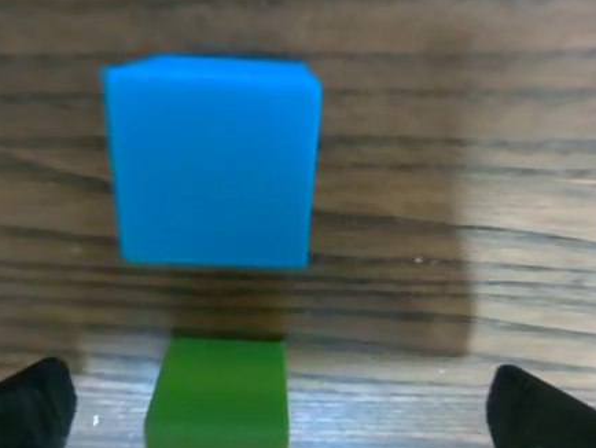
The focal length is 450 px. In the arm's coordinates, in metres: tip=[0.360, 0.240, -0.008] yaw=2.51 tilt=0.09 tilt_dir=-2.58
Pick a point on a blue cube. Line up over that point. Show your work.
Blue cube: at (214, 117)
Going straight down, the gripper lands at: (279, 384)
Offset right in the image ≈ -0.010 m
Offset up in the image ≈ 0.060 m
Image right, in the arm's axes = (cos(yaw), sin(yaw)) = (cos(2.51), sin(2.51)) = (-0.807, 0.590)
Image up, in the arm's axes = (-sin(yaw), cos(yaw)) = (-0.590, -0.807)
Move = offset right · image right + offset up · image up = -0.010 · (-0.807, 0.590) + 0.060 · (-0.590, -0.807) = (-0.027, -0.054) m
Target = tip + move = (0.360, 0.240) + (-0.027, -0.054) = (0.333, 0.186) m
Length of the move = √((-0.027)² + (-0.054)²) = 0.060 m
Lined up before moving (within 0.02 m)? 0.060 ≥ 0.02, so no
